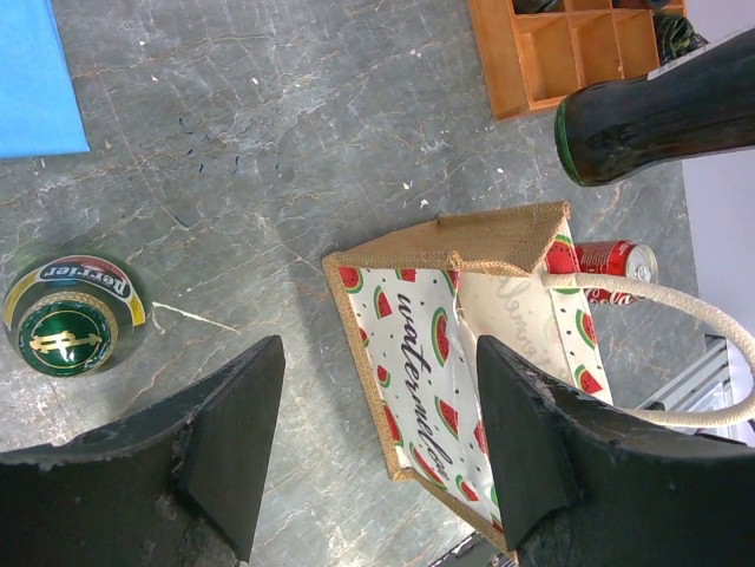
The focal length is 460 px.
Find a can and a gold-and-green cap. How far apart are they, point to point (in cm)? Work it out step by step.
Can: pixel (625, 259), depth ≈ 43.1 cm
Gold-and-green cap: pixel (69, 330), depth ≈ 14.5 cm
Difference in the image plane ≈ 32.9 cm
Depth difference = 43.1 - 14.5 = 28.6 cm
Straight-line distance = sqrt(difference in the image plane^2 + depth difference^2) = sqrt(32.9^2 + 28.6^2) = 43.6 cm
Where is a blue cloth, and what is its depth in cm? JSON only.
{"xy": [40, 118], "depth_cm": 28.2}
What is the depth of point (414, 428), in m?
0.37
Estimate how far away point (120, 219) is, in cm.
31.3
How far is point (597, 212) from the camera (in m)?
0.59
